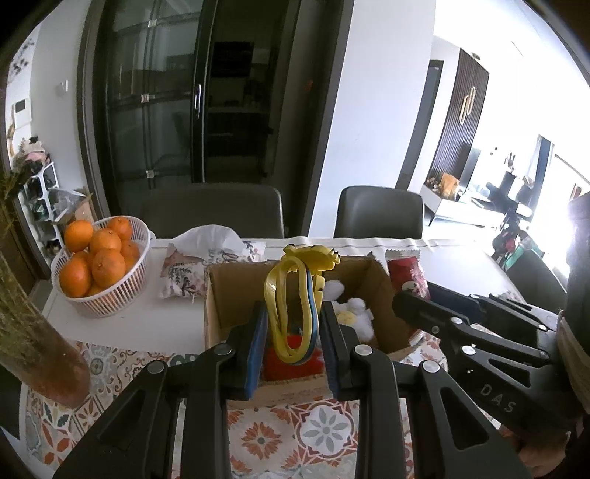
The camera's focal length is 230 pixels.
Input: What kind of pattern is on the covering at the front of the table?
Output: It has a patchwork of ornate, tile-like squares with floral designs.
Input: The point at (183, 312) or the point at (427, 201): which one is nearer the camera?
Output: The point at (183, 312)
Input: How far off is the white counter at pixel (148, 324) from the point at (134, 130) in cm?
Output: 131.9 cm
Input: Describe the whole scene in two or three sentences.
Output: A black two-fingered gripper is over a dining table, with a looped yellow object at its fingertips and an open cardboard box behind it. A basket of orange fruit and a crumpled bag are also on the table. Dark chairs, a tall dark-framed glass door and a bright room can be seen in the background.
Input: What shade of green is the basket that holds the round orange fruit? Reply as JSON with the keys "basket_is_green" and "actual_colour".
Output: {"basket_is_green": false, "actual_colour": "white"}
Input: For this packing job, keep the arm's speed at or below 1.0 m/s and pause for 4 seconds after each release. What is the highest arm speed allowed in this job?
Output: The highest arm speed allowed is 1.0 m/s.
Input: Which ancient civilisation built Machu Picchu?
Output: The Inca
Input: Depth ordering question: the open cardboard box at pixel (236, 295) in front of the point at (433, 101) relative to the camera? True or false?
Output: True
